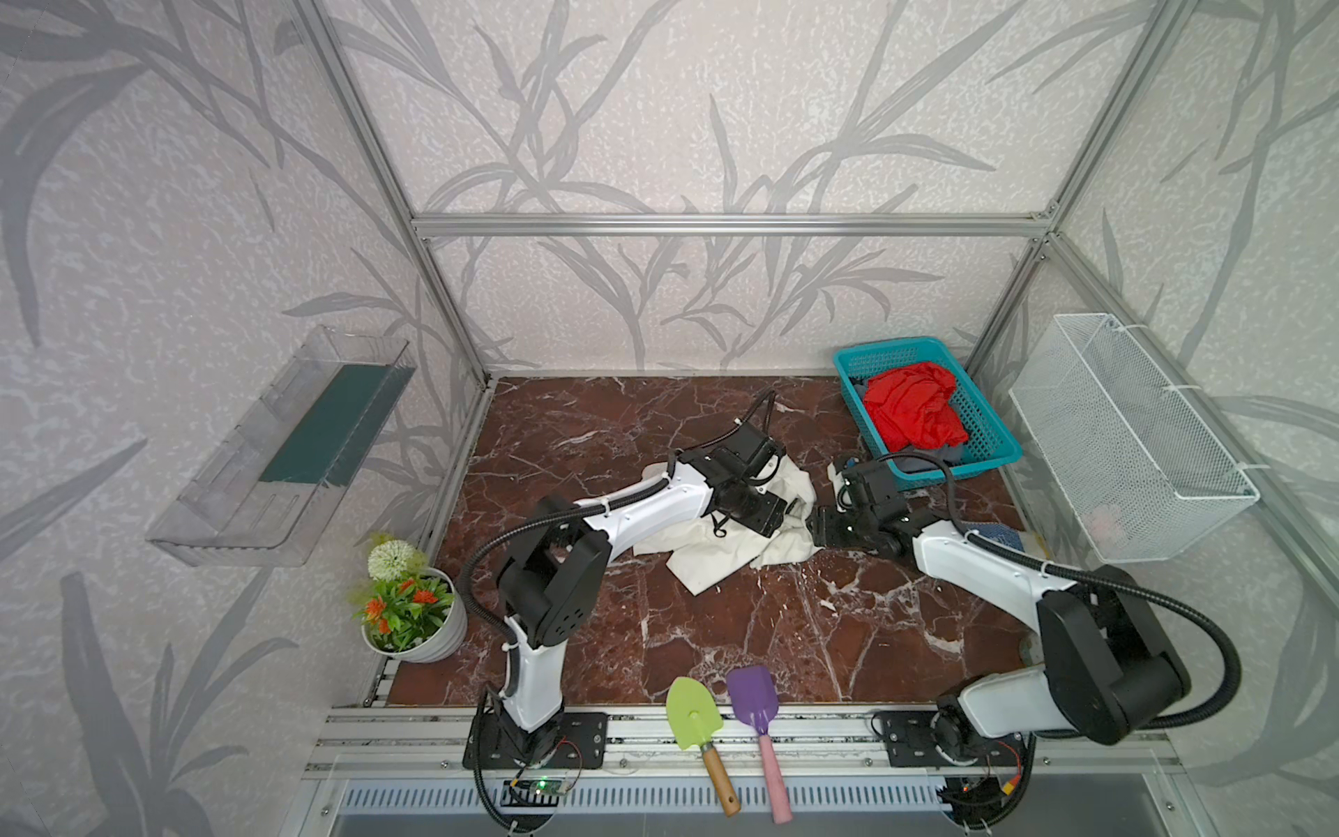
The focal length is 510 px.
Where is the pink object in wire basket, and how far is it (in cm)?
(1100, 521), 75.7 cm
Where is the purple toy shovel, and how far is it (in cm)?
(753, 690), 79.0 cm
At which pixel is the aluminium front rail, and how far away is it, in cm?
(343, 741), 76.3 cm
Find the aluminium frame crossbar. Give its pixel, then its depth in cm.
(999, 225), 97.4 cm
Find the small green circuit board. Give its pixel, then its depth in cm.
(533, 792), 72.3 cm
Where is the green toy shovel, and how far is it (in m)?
(694, 720), 0.763 m
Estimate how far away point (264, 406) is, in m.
0.667
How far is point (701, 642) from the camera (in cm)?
84.5
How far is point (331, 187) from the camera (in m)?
0.791
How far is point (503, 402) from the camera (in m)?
1.190
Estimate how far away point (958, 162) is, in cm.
90.8
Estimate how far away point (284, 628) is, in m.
0.705
